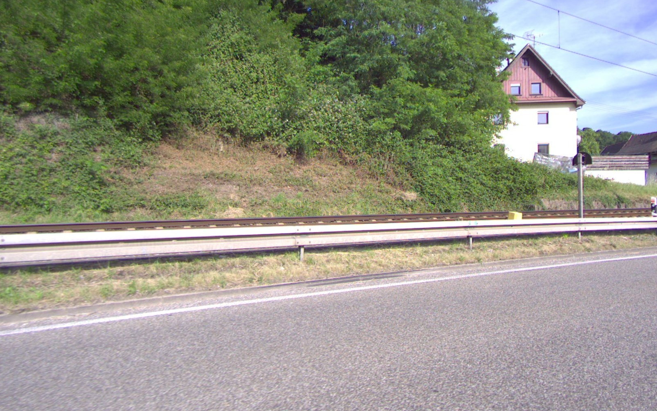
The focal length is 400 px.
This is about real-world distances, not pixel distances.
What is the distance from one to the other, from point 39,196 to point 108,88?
4743 millimetres

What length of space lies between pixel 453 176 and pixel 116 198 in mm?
14748

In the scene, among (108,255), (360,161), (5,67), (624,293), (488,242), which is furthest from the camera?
(360,161)

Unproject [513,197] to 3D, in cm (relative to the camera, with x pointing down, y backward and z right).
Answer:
(-41, -2031, 922)

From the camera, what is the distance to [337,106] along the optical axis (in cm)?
1996

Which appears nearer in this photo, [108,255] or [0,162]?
[108,255]

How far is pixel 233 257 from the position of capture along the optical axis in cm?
601

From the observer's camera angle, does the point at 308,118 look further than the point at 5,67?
Yes

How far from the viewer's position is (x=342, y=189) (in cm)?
1686

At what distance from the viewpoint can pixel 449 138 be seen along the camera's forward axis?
21.3 metres

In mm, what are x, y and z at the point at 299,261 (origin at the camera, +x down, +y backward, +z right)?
(842, -6358, -460)

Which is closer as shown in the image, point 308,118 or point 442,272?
point 442,272

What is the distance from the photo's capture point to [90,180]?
11863 mm

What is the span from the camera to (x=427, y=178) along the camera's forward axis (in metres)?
18.3

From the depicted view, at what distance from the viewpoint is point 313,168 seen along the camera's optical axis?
17.8 metres

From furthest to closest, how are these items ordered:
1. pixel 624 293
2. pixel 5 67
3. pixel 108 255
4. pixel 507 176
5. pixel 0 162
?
pixel 507 176 > pixel 5 67 > pixel 0 162 > pixel 624 293 > pixel 108 255

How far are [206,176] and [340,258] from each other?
9.25 m

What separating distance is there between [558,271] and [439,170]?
12349 mm

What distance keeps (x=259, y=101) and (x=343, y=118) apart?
4.26 metres

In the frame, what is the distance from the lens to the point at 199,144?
54.6 feet

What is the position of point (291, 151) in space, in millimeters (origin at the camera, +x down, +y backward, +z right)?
(-2477, -18990, -1766)

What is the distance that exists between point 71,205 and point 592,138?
227 ft

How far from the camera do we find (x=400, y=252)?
740 cm
